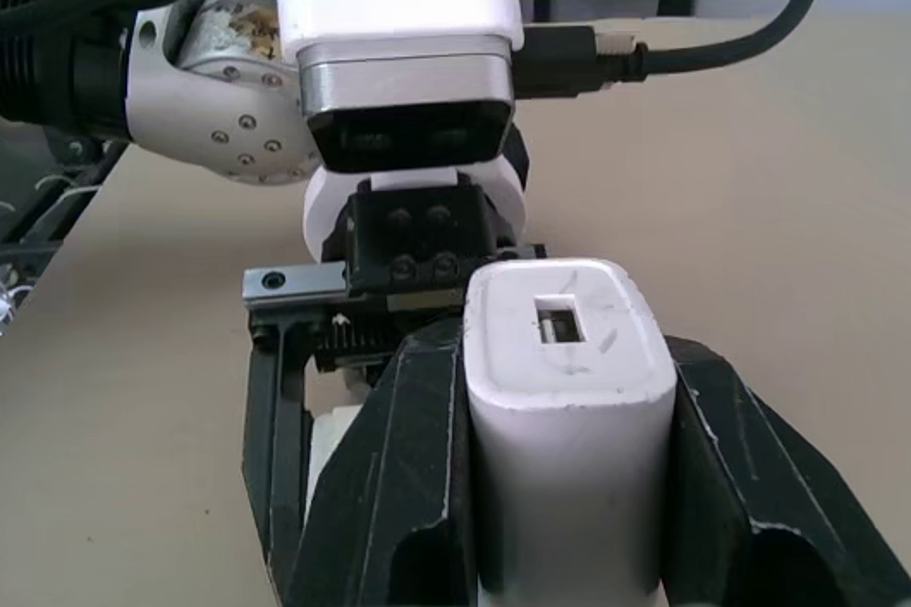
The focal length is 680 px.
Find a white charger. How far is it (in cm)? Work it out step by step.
Location: (569, 370)
Endpoints: (481, 467), (664, 465)
Span in pixels = sqrt((664 - 481)^2 + (467 - 465)^2) = 183 px
Physical span ≈ 1.9 cm
Depth = focal length * physical span / span in pixels = 680 * 1.9 / 183 = 7.1 cm
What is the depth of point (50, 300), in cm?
25.9
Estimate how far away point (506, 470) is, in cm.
7.0
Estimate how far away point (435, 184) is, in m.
0.18
